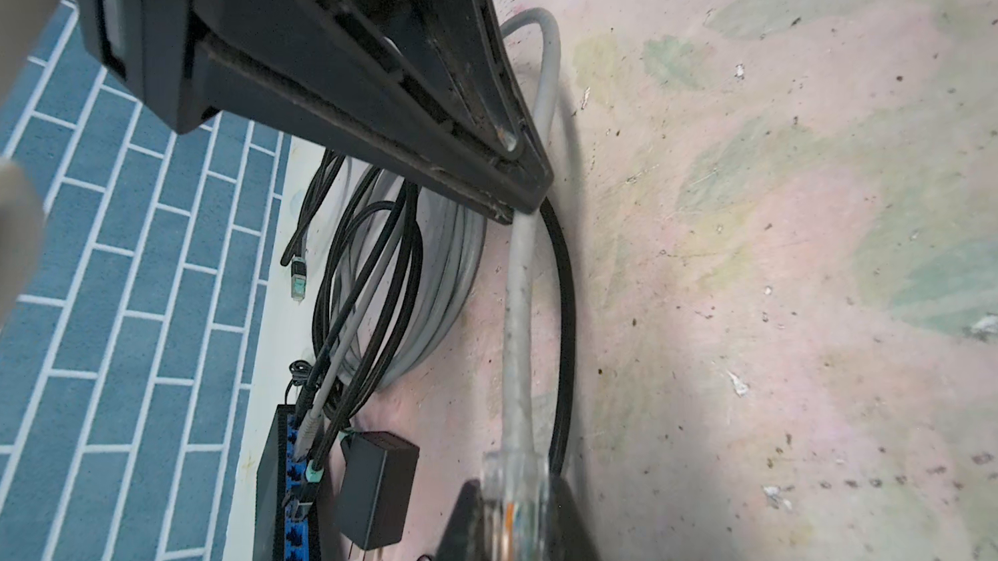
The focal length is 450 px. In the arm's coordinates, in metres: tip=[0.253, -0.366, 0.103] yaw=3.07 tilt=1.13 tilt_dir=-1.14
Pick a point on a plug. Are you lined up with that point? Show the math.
Plug: at (516, 483)
Spot straight below the gripper: (700, 484)
Offset right in the image ≈ 0.008 m (as if seen from straight overhead; perspective puts the point's pixel left of the landing spot)
Offset up in the image ≈ 0.004 m
Image right, in the arm's axes = (cos(yaw), sin(yaw)) = (cos(3.07), sin(3.07)) = (-0.997, 0.072)
Image up, in the arm's axes = (-sin(yaw), cos(yaw)) = (-0.072, -0.997)
Move = offset right × image right + offset up × image up = 0.008 × (-0.997, 0.072) + 0.004 × (-0.072, -0.997) = (-0.008, -0.003) m
Goal = tip + move = (0.253, -0.366) + (-0.008, -0.003) = (0.245, -0.369) m
Distance to move = √((-0.008)² + (-0.003)²) = 0.009 m
Lined up (within 0.02 m)? 0.009 < 0.02, so yes
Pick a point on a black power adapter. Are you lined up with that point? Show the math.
Black power adapter: at (377, 486)
Spot straight below the gripper: (700, 484)
Offset right in the image ≈ -0.169 m
Offset up in the image ≈ -0.001 m
Image right, in the arm's axes = (cos(yaw), sin(yaw)) = (cos(3.07), sin(3.07)) = (-0.997, 0.072)
Image up, in the arm's axes = (-sin(yaw), cos(yaw)) = (-0.072, -0.997)
Move = offset right × image right + offset up × image up = -0.169 × (-0.997, 0.072) + (-0.001) × (-0.072, -0.997) = (0.169, -0.011) m
Goal = tip + move = (0.253, -0.366) + (0.169, -0.011) = (0.422, -0.377) m
Distance to move = √(0.169² + (-0.011)²) = 0.169 m
Lined up (within 0.02 m)? 0.169 ≥ 0.02, so no
